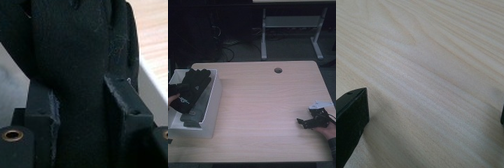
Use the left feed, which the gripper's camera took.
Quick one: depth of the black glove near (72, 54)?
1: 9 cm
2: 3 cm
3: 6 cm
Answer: 1: 9 cm
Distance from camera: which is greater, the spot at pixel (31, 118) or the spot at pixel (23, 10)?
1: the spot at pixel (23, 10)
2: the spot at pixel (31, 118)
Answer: 1: the spot at pixel (23, 10)
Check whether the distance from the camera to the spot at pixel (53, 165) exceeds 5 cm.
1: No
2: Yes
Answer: 2: Yes
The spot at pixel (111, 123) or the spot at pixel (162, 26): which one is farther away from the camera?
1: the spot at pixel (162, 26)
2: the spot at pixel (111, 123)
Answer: 1: the spot at pixel (162, 26)
